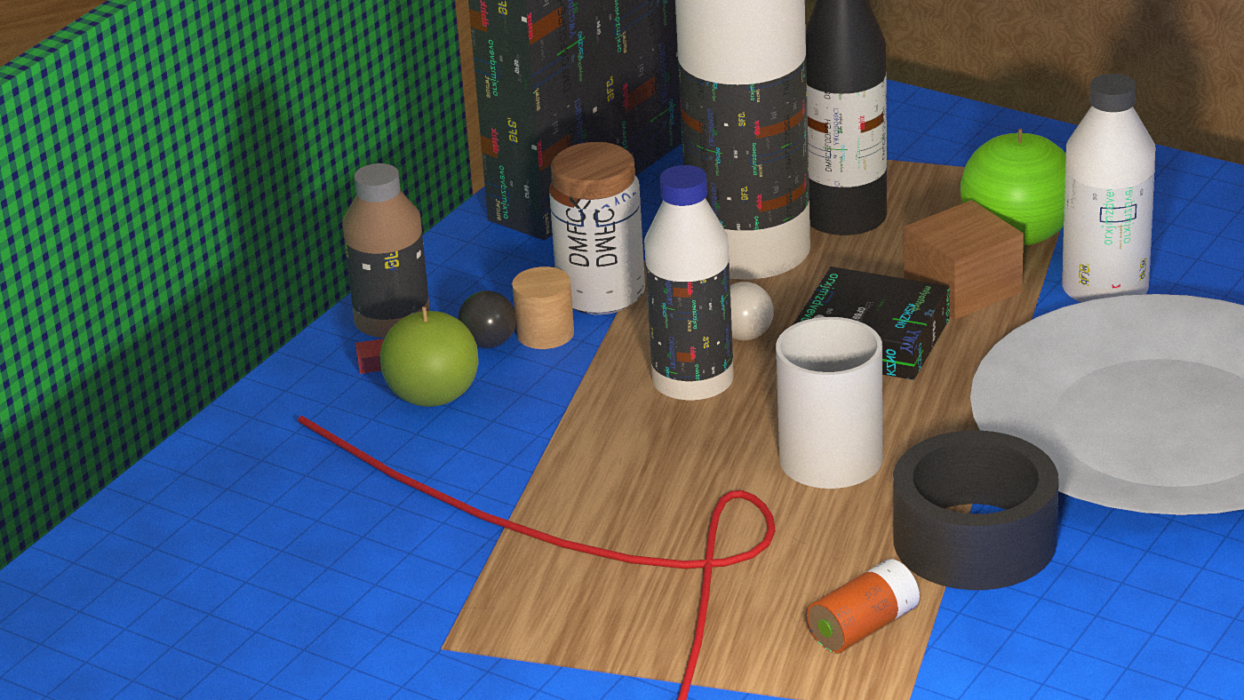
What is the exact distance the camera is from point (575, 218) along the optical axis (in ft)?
6.861

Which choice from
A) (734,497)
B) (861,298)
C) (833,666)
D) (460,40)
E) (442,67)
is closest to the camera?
(833,666)

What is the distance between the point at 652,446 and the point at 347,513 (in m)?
0.203

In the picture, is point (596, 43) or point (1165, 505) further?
point (596, 43)

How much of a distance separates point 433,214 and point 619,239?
60.9cm

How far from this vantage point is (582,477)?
1975 mm

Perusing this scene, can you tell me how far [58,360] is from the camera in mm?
2298

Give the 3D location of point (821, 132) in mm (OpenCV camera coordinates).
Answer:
(140, -153, 2169)

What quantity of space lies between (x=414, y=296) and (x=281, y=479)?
19.1 centimetres

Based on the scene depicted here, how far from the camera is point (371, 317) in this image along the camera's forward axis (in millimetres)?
2122

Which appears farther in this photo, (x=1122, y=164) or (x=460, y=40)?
(x=460, y=40)

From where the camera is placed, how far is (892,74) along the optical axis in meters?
2.515

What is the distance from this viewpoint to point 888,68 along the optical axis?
2515 mm

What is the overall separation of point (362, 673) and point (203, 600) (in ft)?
0.421

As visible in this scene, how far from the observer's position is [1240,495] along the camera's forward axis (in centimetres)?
190.0

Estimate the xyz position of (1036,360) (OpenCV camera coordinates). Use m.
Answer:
(0.274, 0.007, 2.039)

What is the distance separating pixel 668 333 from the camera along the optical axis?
2.019 meters

